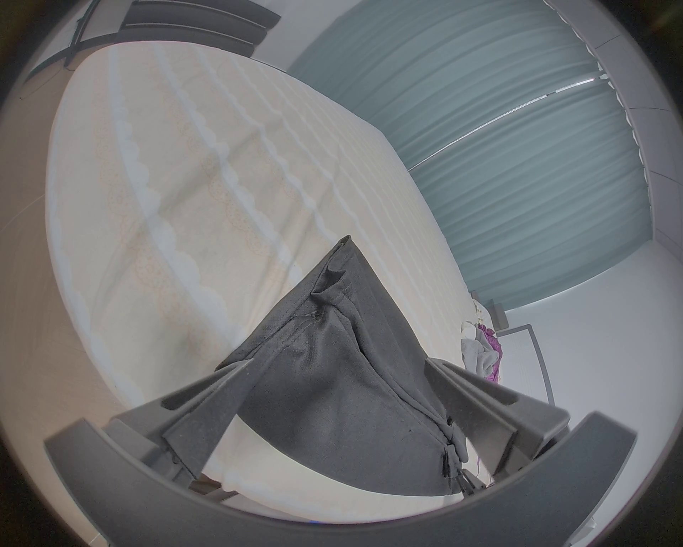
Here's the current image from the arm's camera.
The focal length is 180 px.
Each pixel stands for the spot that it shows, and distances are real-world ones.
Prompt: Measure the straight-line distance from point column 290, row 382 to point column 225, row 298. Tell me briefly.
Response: Best guess: 0.071m.

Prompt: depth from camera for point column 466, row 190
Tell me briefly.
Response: Approximately 1.244m.

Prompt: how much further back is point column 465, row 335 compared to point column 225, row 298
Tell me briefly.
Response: Roughly 0.465m.

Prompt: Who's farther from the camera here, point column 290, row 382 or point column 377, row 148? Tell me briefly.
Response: Point column 377, row 148, I'd say.

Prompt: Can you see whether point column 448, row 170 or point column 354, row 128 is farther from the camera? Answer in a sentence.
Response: Point column 448, row 170, it's more distant.

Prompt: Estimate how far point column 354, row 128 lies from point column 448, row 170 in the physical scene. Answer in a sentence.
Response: They're about 1.098m apart.

